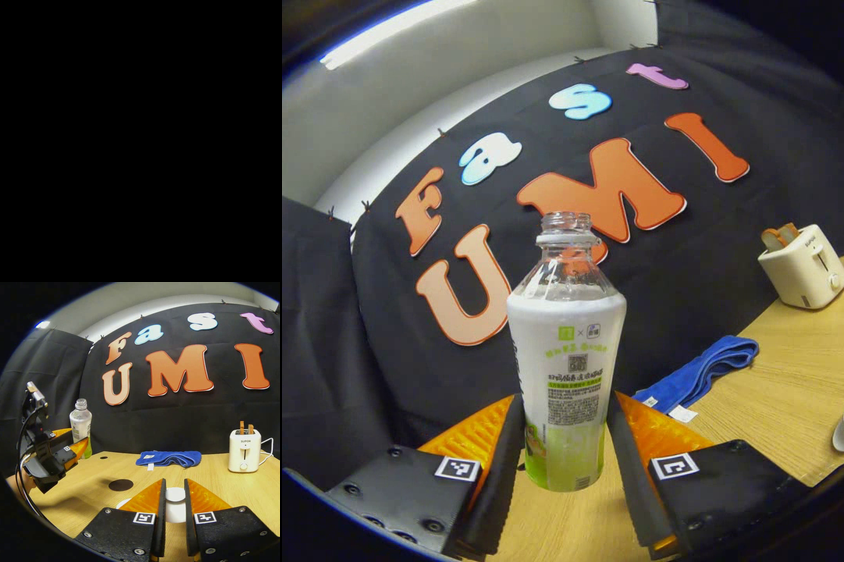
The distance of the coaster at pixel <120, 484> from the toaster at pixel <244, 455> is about forty-six centimetres.
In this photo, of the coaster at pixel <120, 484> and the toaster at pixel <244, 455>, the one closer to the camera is the toaster.
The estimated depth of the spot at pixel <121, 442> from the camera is eighty-six centimetres.
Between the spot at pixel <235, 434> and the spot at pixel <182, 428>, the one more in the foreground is the spot at pixel <235, 434>.
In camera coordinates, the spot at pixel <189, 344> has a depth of fifty-four centimetres.
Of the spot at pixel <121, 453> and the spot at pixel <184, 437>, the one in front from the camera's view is the spot at pixel <184, 437>.
